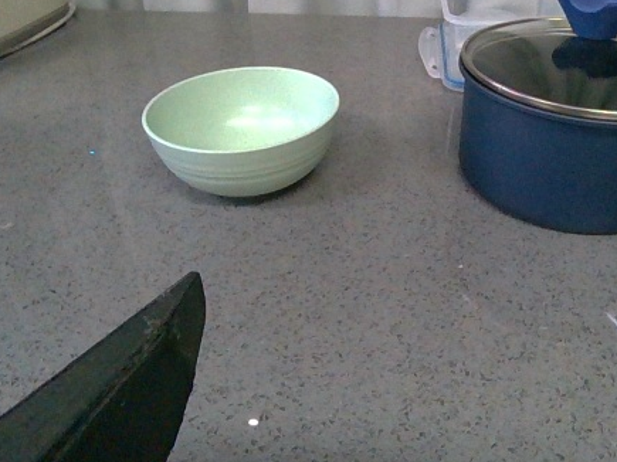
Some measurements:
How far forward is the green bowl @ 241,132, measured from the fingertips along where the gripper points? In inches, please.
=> About 12.8 in.
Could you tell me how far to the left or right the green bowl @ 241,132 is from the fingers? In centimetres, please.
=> Left: 11.9 cm.
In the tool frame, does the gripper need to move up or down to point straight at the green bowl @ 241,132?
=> Down.
